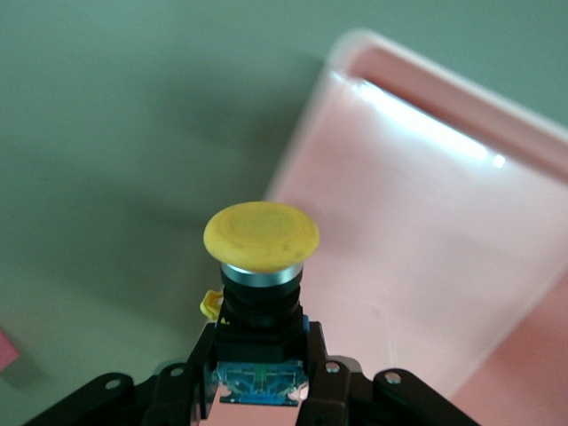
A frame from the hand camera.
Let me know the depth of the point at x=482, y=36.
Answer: Maybe 0.236 m.
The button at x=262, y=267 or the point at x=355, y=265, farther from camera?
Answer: The point at x=355, y=265, I'd say.
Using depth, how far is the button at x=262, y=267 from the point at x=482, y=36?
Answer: Best guess: 0.235 m.
